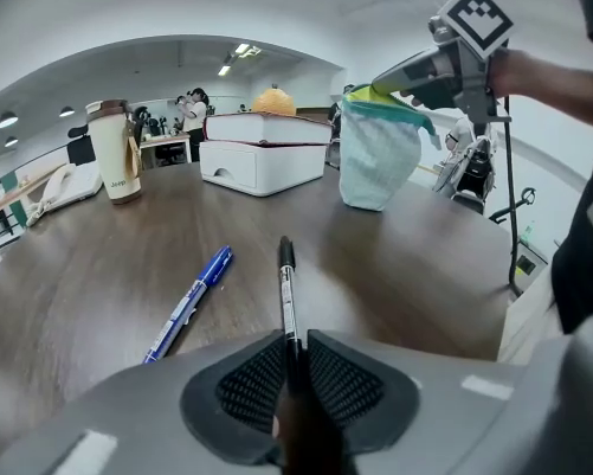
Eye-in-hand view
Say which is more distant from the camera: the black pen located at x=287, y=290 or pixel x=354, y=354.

The black pen located at x=287, y=290.

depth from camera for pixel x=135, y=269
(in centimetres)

13.9cm.

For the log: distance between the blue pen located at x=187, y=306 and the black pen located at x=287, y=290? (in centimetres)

7.4cm.

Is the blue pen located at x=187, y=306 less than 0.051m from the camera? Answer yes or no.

No.

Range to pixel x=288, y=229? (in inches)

8.9in.

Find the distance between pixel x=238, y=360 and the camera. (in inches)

2.7in.

